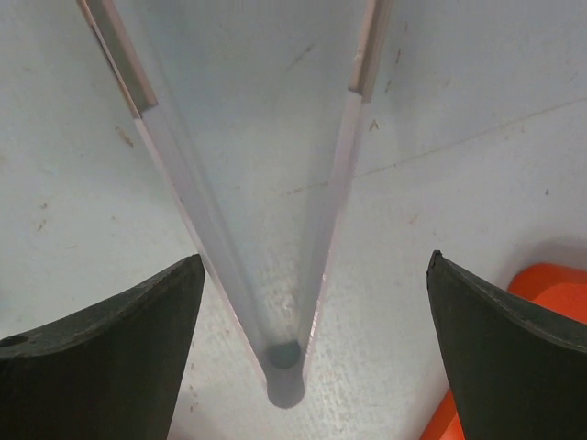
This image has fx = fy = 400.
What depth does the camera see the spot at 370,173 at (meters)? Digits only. 0.163
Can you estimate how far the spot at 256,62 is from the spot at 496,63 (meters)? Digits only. 0.091
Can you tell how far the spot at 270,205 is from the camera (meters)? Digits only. 0.167
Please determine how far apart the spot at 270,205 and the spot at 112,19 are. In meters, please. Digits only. 0.085
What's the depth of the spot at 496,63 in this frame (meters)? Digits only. 0.145
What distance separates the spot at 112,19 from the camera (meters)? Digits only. 0.135
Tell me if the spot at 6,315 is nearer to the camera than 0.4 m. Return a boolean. true
